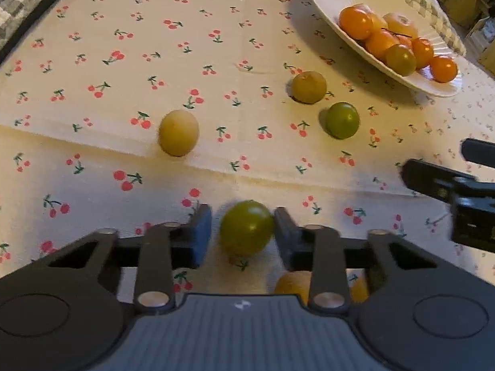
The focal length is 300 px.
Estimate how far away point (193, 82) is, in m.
0.222
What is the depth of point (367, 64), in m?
0.298
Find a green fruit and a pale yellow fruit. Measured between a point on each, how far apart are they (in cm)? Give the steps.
Green fruit: at (343, 120), depth ≈ 21.7 cm
Pale yellow fruit: at (178, 133), depth ≈ 17.4 cm
Offset in the image plane ≈ 11.5 cm
Depth offset = 21.7 − 17.4 = 4.3 cm
Distance = √(offset in the image plane² + depth offset²) = √(11.5² + 4.3²) = 12.3 cm
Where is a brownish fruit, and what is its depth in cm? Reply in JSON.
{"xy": [309, 86], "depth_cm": 22.8}
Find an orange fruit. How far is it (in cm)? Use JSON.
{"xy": [293, 287], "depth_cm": 13.9}
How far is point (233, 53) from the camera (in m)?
0.250
